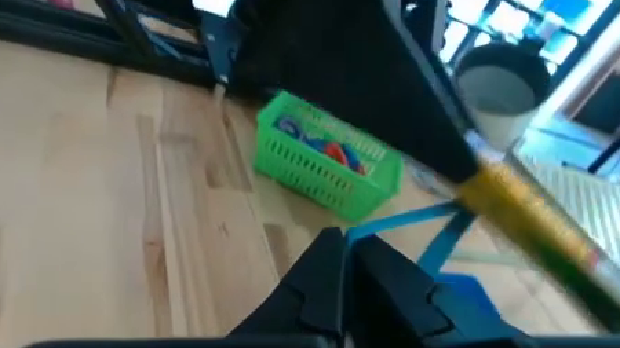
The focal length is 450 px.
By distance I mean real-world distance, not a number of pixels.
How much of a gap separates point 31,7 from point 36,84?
129mm

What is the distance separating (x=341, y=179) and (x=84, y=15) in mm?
355

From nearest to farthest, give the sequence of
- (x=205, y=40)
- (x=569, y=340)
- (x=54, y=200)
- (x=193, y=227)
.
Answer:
(x=569, y=340) < (x=54, y=200) < (x=193, y=227) < (x=205, y=40)

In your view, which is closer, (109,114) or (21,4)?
(109,114)

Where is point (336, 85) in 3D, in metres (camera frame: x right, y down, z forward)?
(0.009, -0.028, 0.142)

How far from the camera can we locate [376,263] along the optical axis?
0.274 ft

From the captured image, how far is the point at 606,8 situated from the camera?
4.050m

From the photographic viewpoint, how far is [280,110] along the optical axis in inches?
19.61

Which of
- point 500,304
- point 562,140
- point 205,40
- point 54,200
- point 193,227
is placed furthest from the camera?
point 562,140

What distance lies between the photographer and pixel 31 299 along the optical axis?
0.260 metres

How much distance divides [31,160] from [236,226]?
16.6 centimetres

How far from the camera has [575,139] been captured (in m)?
3.826

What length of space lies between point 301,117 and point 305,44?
38.3cm

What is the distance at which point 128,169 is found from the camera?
1.239ft

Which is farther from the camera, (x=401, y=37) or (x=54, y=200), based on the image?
(x=54, y=200)

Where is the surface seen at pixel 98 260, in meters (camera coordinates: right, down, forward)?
(-0.142, 0.058, 0.299)

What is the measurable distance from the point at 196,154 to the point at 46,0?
270 mm

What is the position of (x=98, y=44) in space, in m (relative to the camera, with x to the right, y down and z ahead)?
(-0.229, -0.140, 0.478)

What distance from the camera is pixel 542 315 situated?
0.477m

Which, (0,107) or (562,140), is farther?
(562,140)

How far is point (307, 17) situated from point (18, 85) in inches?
14.70

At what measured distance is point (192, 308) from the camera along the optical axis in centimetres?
30.2

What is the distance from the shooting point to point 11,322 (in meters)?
0.246
